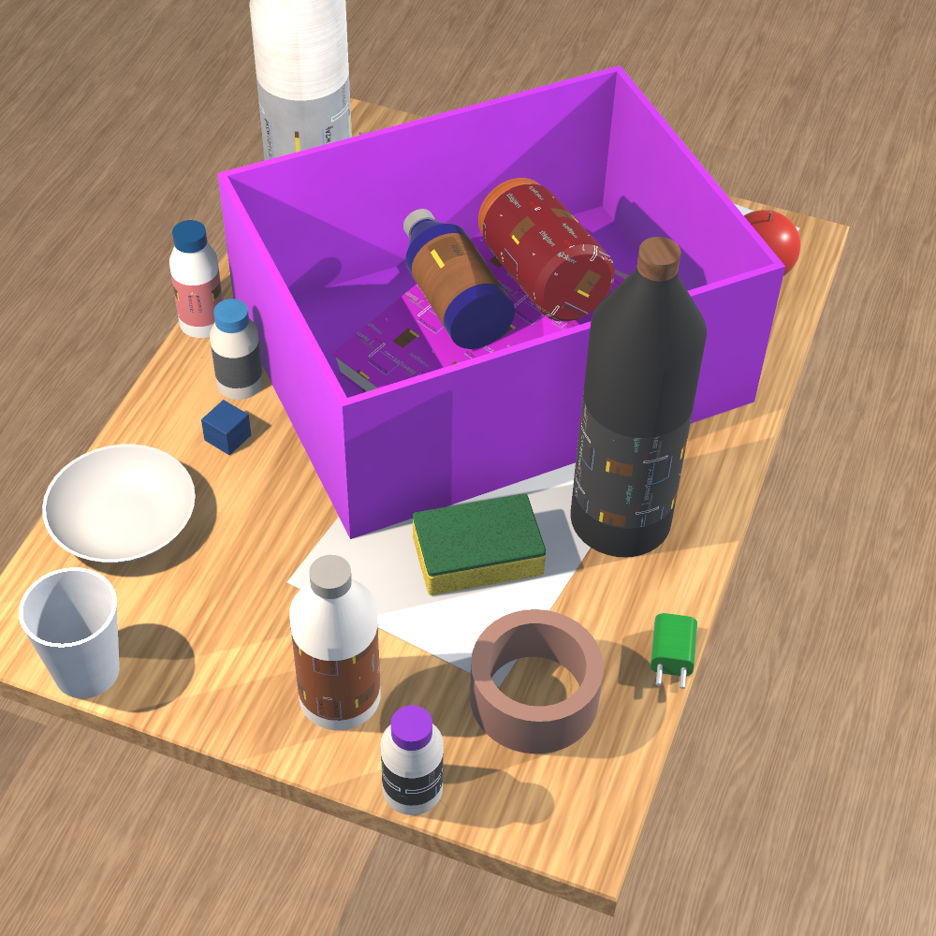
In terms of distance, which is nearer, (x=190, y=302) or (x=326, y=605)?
(x=326, y=605)

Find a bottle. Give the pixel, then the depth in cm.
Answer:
(195, 278), 148.9 cm

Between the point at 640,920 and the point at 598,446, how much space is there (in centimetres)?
109.1

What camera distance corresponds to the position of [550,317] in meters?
1.434

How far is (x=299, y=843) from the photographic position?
2.249m

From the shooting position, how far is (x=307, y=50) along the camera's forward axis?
4.891 feet

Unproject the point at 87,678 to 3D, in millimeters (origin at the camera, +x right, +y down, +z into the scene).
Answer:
(-294, 163, 1266)

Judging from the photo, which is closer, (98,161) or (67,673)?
(67,673)

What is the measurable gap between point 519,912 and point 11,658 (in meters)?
1.072

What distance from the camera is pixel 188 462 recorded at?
4.757 ft

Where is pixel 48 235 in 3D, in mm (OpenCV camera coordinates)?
(-775, -430, 3022)

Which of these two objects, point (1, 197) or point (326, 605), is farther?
point (1, 197)

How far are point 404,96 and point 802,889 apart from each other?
180.5cm

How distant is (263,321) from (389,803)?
459mm

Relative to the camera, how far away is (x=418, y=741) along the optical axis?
116.8cm

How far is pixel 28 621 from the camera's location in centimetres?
124.7

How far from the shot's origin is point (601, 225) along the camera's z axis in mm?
1655

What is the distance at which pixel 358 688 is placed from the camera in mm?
1242
